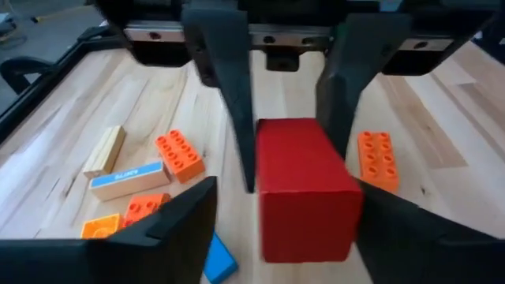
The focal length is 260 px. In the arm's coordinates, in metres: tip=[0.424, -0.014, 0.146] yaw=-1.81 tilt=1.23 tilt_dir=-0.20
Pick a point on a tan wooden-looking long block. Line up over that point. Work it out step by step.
Tan wooden-looking long block: at (105, 150)
Going straight down, the gripper lands at: (278, 188)
Offset right in the image ~ -0.205 m
Offset up in the image ~ 0.159 m
Image right, in the arm's axes = (cos(yaw), sin(yaw)) = (cos(-1.81), sin(-1.81)) = (-0.237, -0.972)
Image up, in the arm's axes = (-sin(yaw), cos(yaw)) = (0.972, -0.237)
Move = offset right * image right + offset up * image up = -0.205 * (-0.237, -0.972) + 0.159 * (0.972, -0.237) = (0.203, 0.162) m
Target = tip + move = (0.424, -0.014) + (0.203, 0.162) = (0.627, 0.148) m
Distance to move = sqrt(0.203**2 + 0.162**2) = 0.260 m
Lined up before moving (within 0.02 m)? 0.260 >= 0.02, so no
